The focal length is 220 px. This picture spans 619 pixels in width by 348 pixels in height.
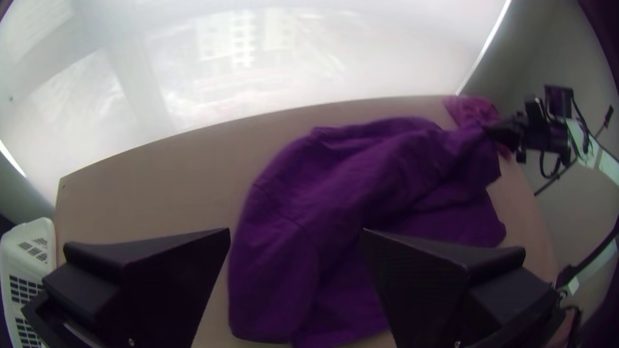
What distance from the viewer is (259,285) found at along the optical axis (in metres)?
0.212

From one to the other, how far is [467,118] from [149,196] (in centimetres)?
72.8

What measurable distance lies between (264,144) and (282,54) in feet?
1.016

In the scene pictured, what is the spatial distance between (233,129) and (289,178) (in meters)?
0.150

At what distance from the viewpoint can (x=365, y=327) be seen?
221 mm

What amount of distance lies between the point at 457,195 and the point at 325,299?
0.304m

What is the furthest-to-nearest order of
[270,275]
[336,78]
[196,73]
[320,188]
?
1. [336,78]
2. [196,73]
3. [320,188]
4. [270,275]

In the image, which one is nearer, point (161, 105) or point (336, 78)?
point (161, 105)

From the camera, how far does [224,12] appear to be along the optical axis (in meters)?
0.368

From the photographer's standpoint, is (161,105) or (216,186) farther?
(161,105)

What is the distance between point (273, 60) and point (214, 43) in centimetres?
16.4

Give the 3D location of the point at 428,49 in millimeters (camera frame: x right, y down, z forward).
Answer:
(510, -489, 622)

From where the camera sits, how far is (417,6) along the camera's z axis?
1.582ft

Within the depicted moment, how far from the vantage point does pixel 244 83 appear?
0.537m

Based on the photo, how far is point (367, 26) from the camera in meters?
0.519

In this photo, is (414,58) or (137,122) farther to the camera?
(414,58)

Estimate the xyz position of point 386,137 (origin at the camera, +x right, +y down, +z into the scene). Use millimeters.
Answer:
(154, -68, 343)

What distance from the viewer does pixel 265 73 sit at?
1.771ft

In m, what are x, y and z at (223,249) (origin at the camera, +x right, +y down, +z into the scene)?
(-0.033, 0.034, 0.098)

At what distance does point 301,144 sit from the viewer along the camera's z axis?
1.053ft

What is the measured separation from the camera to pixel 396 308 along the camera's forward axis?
2.78 inches

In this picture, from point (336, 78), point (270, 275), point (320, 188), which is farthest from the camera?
point (336, 78)

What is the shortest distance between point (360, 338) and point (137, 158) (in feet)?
1.435
